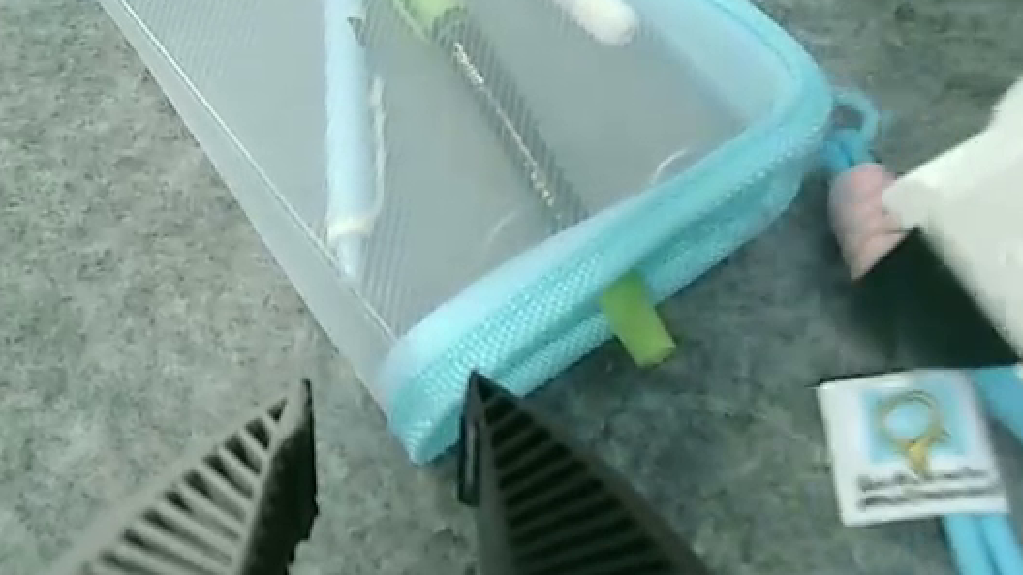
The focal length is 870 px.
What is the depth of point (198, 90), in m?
0.206
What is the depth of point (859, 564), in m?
0.162
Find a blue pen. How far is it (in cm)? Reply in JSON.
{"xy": [353, 173], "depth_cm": 19.5}
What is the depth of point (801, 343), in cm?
17.5
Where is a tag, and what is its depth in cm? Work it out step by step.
Position in the image: (909, 438)
Edges: (831, 457), (987, 438)
Size in the image = √((987 − 831)² + (457 − 438)²) = 157 px
True size ≈ 2.9 cm
Depth = focal length × true size / size in the image = 870 × 2.9 / 157 = 16.1 cm
